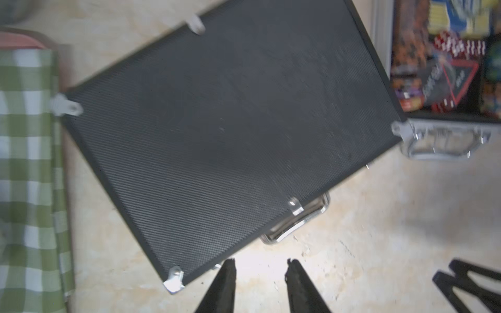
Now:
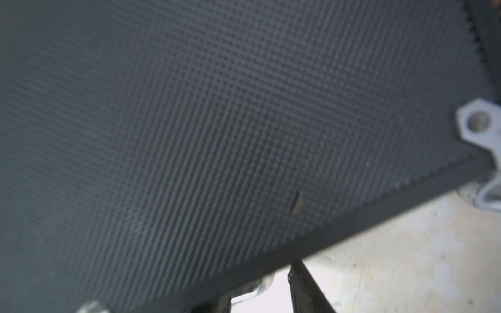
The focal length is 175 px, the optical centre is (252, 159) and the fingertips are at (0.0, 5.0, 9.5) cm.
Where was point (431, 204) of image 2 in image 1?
[389, 152]
